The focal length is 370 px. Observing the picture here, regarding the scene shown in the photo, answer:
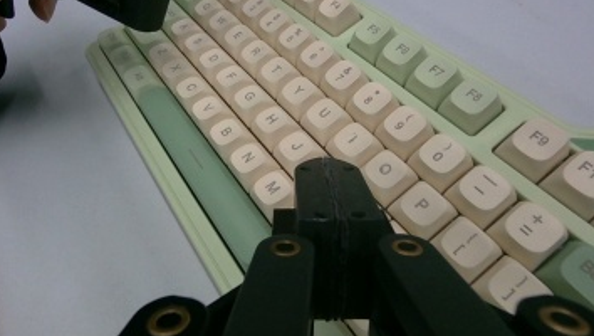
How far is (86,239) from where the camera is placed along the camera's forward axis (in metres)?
0.181

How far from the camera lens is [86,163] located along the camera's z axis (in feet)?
0.683

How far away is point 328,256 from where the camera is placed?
7.3 cm

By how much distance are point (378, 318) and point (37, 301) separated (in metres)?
0.173

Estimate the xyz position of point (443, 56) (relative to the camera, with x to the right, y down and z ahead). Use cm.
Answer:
(6.2, -4.7, 15.4)

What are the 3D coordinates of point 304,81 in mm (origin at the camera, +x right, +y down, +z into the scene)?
(3, -40, 170)

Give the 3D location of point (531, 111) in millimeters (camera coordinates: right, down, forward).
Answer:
(92, -22, 144)

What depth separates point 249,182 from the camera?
15.0 centimetres

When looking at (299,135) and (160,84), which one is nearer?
(299,135)

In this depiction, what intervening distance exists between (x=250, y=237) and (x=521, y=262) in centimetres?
9.2

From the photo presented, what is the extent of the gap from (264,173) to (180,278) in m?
0.062

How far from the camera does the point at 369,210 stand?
2.90 inches

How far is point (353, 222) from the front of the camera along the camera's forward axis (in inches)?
2.79

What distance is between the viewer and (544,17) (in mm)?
210

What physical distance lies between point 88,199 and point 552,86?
0.249 m

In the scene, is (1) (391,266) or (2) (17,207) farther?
(2) (17,207)

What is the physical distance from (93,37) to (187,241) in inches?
7.80

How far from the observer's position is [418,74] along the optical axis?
15.5 centimetres

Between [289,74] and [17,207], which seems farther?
[17,207]

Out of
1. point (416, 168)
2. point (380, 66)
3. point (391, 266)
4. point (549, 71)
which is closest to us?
point (391, 266)

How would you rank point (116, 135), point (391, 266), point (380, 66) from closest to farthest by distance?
point (391, 266) → point (380, 66) → point (116, 135)

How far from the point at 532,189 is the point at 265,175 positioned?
0.322 ft

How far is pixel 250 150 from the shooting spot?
158mm
